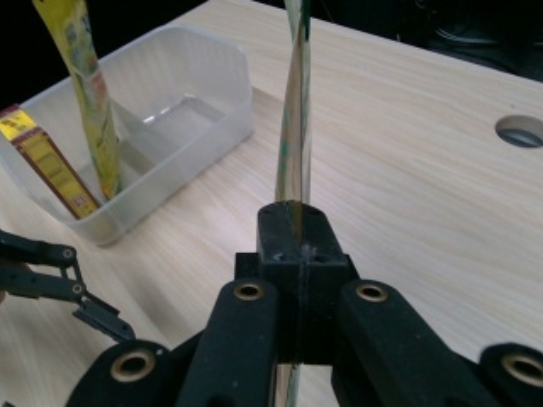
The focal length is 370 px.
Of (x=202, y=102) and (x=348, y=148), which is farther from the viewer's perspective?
(x=202, y=102)

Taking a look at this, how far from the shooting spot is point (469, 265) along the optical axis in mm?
290

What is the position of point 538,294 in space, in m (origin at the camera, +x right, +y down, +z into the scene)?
(0.189, 0.065, 0.271)

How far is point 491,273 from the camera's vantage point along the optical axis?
284 mm

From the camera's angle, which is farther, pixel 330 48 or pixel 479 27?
pixel 479 27

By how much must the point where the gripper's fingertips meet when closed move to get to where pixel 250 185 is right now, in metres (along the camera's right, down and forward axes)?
(-0.024, -0.026, 0.256)

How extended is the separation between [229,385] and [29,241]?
0.209 m

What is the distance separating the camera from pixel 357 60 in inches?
19.01

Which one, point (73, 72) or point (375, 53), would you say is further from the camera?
point (375, 53)

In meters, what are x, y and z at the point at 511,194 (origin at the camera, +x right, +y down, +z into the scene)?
(0.205, -0.008, 0.326)

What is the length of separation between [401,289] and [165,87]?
352mm

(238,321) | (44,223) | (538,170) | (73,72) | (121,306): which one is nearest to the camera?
(238,321)

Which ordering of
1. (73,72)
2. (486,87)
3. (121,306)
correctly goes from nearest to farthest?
1. (73,72)
2. (121,306)
3. (486,87)

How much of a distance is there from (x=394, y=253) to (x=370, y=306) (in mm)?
250

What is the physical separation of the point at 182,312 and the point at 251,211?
112 millimetres

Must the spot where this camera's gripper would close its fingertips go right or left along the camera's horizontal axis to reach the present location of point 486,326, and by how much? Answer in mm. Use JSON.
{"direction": "right", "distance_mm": 145}

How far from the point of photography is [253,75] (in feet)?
1.617

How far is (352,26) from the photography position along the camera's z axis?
4.733ft

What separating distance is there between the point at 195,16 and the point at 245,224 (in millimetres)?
463

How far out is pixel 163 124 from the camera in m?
0.449

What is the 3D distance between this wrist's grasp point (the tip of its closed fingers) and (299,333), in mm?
38

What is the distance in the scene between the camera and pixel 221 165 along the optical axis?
392mm

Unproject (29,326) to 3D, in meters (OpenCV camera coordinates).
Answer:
(-0.205, 0.105, 0.298)

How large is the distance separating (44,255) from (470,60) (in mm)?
1775

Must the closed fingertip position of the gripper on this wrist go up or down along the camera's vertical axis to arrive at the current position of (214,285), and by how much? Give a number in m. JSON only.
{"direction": "down", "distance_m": 0.060}

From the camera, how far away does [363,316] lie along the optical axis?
6.5 cm

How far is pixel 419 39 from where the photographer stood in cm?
166.3
